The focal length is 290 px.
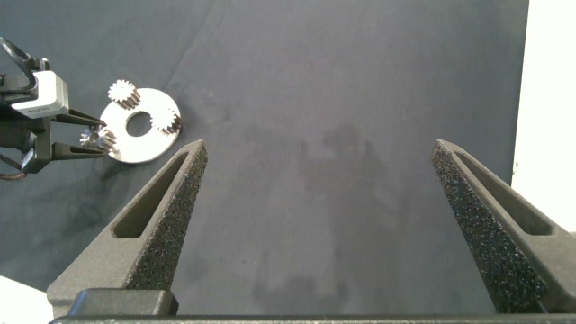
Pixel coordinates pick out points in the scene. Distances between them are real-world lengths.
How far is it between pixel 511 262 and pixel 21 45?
0.799 meters

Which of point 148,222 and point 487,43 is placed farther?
point 487,43

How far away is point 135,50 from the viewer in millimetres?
557

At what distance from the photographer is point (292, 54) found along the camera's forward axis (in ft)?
1.808

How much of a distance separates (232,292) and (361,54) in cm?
46.5

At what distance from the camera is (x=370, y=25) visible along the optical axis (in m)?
0.573

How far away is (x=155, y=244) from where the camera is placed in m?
0.079

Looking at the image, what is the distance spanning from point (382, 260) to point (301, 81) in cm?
33.0

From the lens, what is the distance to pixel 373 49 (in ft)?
1.817

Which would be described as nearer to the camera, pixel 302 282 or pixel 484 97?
pixel 302 282

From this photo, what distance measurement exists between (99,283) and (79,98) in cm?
58.7

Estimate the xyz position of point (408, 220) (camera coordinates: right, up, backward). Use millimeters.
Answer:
(179, -89, -450)

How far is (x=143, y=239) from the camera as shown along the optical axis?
0.076 metres

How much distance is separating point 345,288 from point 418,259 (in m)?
0.118

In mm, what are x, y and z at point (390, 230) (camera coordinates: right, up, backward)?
(150, -104, -445)

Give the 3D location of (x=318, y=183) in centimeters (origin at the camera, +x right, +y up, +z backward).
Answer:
(4.2, -3.3, -47.0)

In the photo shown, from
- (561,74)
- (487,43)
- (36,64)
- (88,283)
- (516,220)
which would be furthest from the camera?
(487,43)

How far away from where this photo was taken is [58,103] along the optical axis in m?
0.316

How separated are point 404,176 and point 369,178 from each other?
0.188 feet

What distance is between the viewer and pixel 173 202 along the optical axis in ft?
0.302

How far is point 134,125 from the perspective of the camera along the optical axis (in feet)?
1.654

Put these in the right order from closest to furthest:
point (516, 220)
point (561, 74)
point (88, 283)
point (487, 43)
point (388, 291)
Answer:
point (88, 283), point (516, 220), point (388, 291), point (561, 74), point (487, 43)
